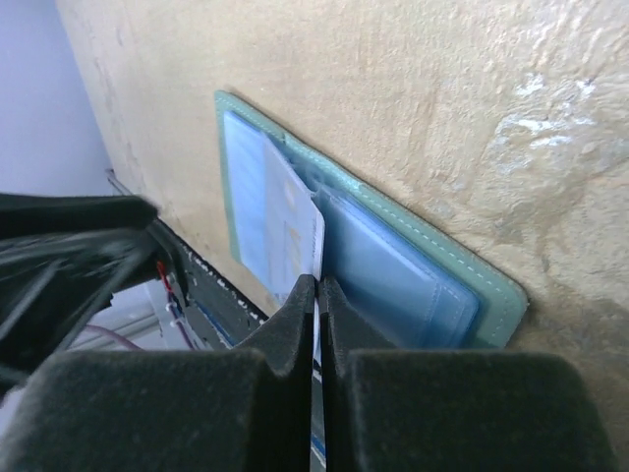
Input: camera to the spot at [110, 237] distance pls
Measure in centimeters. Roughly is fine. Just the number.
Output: 15
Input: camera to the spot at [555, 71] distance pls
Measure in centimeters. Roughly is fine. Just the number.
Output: 7
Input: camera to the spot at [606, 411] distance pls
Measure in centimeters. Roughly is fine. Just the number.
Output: 8
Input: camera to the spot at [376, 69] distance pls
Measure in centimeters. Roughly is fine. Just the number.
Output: 10
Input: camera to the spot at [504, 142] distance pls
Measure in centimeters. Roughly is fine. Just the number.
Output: 8
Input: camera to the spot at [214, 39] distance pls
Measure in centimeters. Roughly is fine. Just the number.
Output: 18
